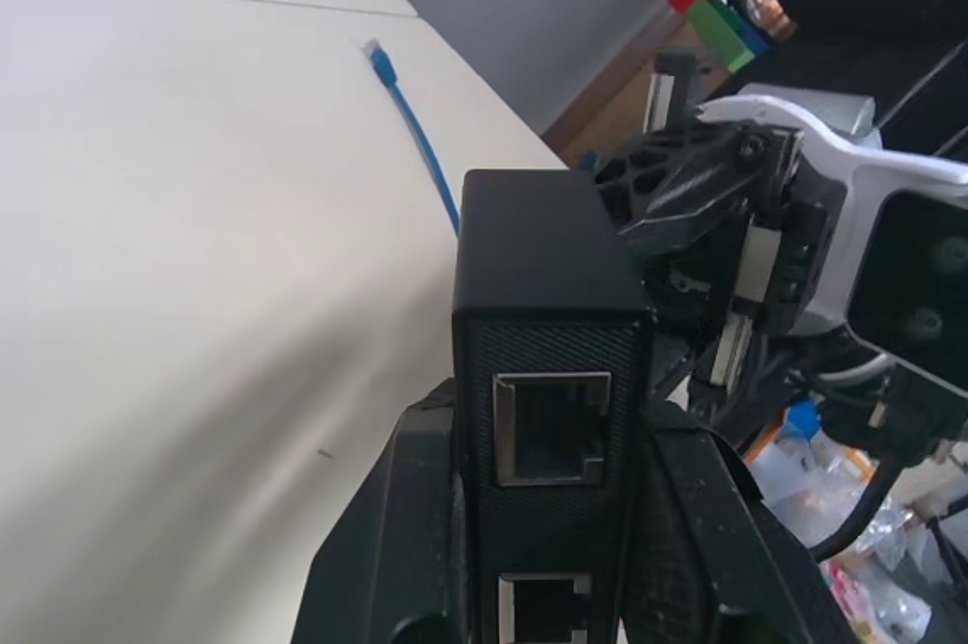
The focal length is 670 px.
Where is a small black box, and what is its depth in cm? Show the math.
Pixel: (552, 313)
Opposite edges: (456, 425), (637, 425)
Size in pixels = 637 - 456 = 181 px
Physical size ≈ 2.0 cm
Distance = focal length × physical size / size in pixels = 670 × 2.0 / 181 = 7.4 cm
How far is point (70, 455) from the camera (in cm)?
17.7
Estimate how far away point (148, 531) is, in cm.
17.9
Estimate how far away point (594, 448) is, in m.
0.075
